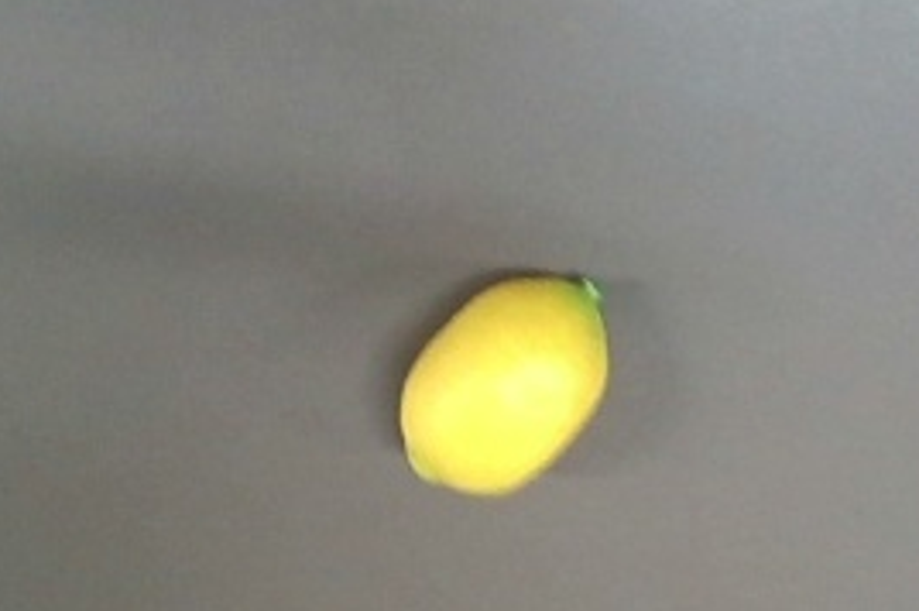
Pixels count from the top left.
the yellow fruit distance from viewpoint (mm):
455
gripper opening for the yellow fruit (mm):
70
